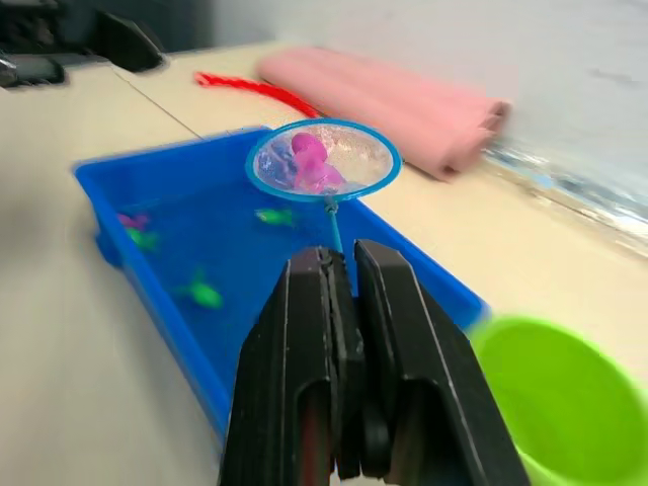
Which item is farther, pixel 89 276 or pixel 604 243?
pixel 604 243

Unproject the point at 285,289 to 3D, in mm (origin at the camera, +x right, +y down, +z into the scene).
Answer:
(-7, 9, 70)

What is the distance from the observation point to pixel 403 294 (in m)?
0.069

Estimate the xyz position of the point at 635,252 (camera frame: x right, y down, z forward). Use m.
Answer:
(0.430, 0.016, 0.540)

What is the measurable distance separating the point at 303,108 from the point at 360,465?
71.7 centimetres

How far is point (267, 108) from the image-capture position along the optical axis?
705mm

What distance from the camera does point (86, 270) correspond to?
35.5cm

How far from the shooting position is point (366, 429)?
0.211 feet

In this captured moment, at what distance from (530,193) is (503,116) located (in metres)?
0.145

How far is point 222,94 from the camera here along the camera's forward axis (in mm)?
717

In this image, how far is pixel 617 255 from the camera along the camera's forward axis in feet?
1.729

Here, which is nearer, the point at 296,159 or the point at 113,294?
the point at 296,159

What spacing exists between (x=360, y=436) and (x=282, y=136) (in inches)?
7.11

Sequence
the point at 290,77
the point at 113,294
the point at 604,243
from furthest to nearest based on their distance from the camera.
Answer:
1. the point at 290,77
2. the point at 604,243
3. the point at 113,294

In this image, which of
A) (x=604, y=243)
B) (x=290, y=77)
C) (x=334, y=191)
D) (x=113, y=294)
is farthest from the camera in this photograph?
(x=290, y=77)

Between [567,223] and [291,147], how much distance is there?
512 millimetres

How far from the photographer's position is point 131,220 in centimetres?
38.0

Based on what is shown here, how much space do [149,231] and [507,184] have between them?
52.6cm

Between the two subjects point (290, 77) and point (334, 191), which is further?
point (290, 77)

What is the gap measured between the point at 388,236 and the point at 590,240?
0.364 meters

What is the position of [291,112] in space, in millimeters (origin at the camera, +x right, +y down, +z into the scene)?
(-57, -228, 708)

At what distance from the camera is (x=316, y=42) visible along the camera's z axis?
88.3cm

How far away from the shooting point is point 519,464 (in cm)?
5.5
